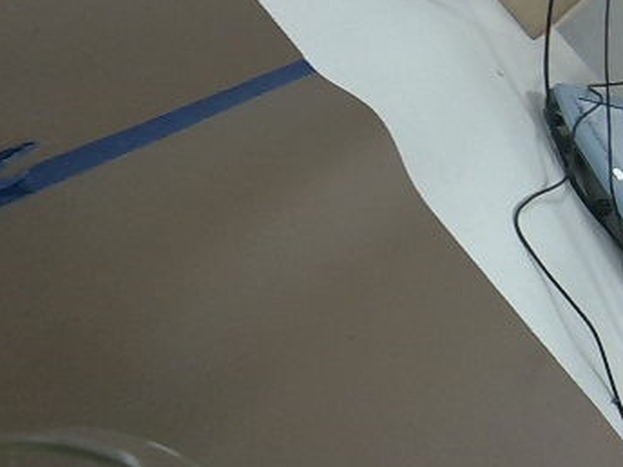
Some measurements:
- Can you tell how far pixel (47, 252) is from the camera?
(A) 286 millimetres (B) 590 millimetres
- A
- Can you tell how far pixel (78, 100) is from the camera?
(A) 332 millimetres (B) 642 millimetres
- A
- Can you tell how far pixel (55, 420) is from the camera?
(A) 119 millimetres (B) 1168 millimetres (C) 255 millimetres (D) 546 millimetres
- C
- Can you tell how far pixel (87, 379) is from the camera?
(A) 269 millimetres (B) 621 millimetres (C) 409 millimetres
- A
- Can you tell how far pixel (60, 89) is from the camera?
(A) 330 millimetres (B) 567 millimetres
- A
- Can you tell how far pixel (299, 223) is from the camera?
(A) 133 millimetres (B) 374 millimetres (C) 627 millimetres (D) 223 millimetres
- B
